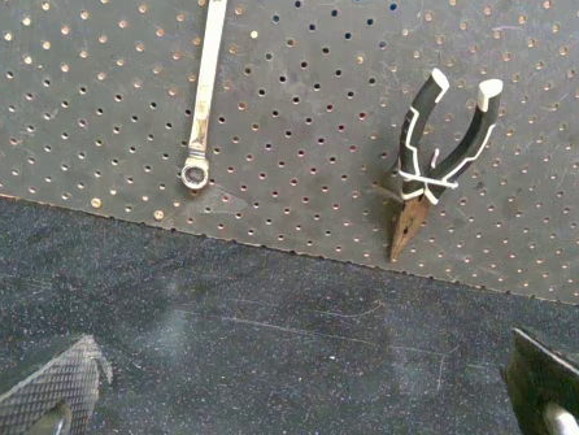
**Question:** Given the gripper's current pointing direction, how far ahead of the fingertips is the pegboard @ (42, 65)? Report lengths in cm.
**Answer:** 23.6 centimeters

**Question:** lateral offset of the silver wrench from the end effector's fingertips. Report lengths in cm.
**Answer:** left 9.5 centimeters

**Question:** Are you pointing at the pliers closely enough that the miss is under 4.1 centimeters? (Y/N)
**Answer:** N

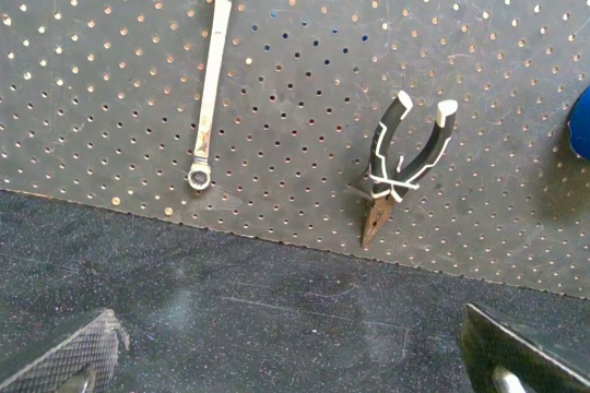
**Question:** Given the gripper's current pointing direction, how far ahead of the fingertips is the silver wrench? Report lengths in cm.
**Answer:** 24.2 centimeters

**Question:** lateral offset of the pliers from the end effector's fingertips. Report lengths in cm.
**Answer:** right 8.4 centimeters

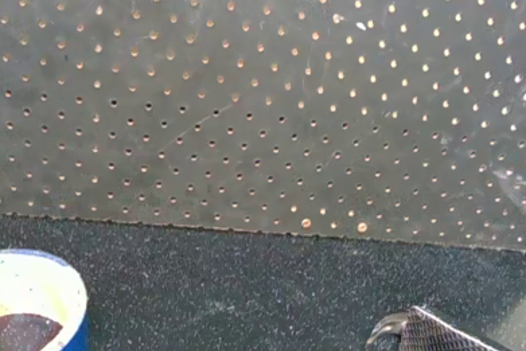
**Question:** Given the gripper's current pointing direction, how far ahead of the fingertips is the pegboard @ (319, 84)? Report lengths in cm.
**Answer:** 24.3 centimeters

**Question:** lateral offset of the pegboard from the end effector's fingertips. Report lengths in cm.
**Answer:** right 8.0 centimeters

